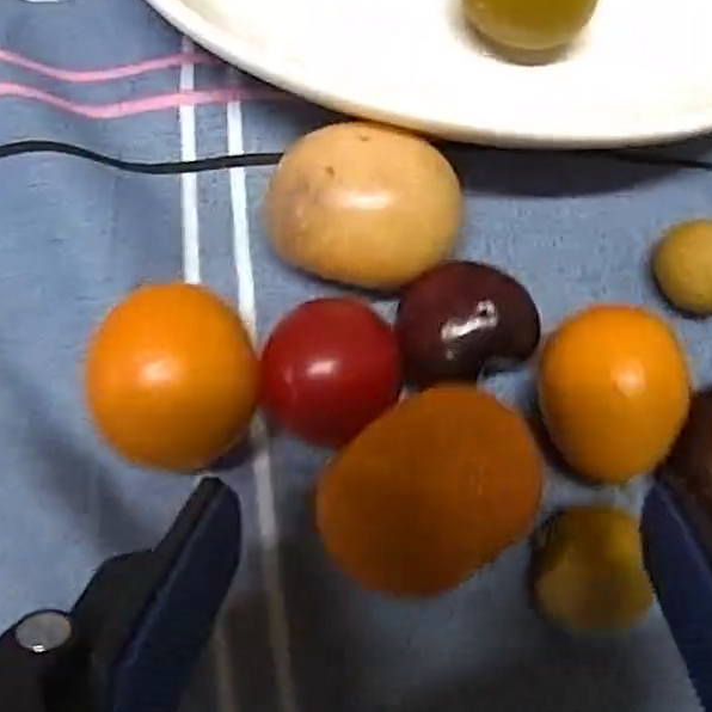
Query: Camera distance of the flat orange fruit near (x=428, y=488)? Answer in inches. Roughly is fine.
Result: About 5 inches.
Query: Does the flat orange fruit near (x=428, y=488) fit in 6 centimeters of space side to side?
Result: yes
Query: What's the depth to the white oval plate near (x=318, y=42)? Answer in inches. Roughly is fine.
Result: Approximately 8 inches.
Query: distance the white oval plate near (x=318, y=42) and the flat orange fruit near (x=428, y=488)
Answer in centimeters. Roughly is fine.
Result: I get 13 centimeters.
